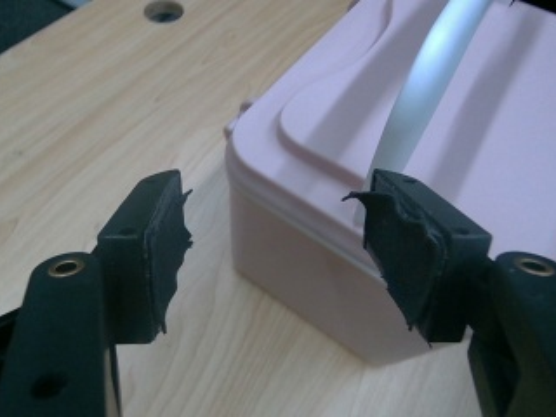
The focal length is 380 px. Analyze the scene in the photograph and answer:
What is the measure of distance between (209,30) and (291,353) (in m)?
0.38

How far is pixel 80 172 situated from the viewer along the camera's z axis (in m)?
0.33

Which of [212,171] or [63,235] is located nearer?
[63,235]

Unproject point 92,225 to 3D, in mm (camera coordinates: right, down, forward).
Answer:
(-154, 14, 303)

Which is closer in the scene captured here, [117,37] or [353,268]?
[353,268]

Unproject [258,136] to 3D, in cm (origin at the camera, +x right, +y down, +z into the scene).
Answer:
(-1.1, -3.7, 19.4)

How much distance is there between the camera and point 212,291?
288 millimetres

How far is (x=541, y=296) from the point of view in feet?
0.22

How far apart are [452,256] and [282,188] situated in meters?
0.11

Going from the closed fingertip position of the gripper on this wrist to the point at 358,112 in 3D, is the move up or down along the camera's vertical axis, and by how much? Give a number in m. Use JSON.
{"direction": "up", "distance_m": 0.046}

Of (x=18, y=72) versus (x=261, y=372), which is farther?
(x=18, y=72)

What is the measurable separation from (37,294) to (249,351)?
0.23 metres

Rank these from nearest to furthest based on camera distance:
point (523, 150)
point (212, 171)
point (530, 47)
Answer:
point (523, 150) < point (530, 47) < point (212, 171)

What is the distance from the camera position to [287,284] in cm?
24.9

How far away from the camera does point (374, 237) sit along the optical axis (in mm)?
112

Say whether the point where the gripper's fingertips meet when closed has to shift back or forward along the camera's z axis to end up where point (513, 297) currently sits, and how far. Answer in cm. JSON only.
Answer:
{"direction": "back", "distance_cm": 4.0}

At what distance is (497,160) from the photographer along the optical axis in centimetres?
20.6

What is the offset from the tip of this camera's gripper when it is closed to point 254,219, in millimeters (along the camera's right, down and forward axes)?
(-10, 11, 97)

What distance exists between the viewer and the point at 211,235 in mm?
311

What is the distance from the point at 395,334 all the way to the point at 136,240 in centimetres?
18.0

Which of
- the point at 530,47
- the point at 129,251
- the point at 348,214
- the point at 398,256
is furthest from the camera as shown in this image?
the point at 530,47

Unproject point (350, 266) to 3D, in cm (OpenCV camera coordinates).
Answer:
(3.4, 2.8, 18.2)

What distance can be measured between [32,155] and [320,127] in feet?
0.93

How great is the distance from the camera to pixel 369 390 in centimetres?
26.7

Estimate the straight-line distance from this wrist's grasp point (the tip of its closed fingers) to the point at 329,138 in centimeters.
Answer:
9.2

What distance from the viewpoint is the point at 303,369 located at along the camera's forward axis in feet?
0.88

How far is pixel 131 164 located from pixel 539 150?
0.996 feet
